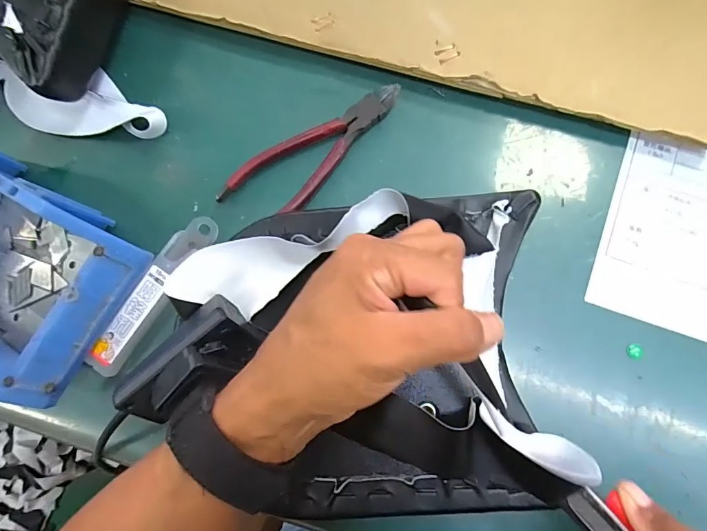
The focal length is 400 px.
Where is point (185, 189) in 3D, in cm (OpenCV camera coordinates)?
(-12.7, -5.7, 30.2)

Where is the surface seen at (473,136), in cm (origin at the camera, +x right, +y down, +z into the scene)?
(9.1, -9.7, 30.1)

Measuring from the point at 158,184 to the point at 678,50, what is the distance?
39.2 centimetres

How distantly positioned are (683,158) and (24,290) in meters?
0.48

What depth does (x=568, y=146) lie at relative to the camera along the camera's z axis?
29.0cm

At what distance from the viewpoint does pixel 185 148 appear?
0.31m

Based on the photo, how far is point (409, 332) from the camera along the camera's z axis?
0.15 metres

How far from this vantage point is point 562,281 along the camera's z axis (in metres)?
0.28

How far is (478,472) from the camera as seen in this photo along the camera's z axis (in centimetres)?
21.6

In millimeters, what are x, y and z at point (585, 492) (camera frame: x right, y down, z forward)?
(114, 111, 196)

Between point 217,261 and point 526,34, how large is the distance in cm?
27.5

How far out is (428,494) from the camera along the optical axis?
21.6 cm

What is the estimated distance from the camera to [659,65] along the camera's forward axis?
28.5 cm

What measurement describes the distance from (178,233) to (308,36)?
0.18m

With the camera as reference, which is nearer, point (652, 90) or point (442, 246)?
point (442, 246)

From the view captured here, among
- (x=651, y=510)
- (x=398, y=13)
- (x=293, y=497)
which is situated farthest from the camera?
(x=398, y=13)

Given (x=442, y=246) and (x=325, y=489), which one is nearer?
(x=442, y=246)

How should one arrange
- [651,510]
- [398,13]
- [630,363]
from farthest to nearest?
1. [398,13]
2. [630,363]
3. [651,510]

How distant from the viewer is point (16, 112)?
30.9 centimetres

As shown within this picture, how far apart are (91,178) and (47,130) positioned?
5.5 cm

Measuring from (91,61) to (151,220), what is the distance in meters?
0.13

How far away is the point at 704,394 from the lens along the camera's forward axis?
262 mm

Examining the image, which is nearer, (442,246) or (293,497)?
(442,246)
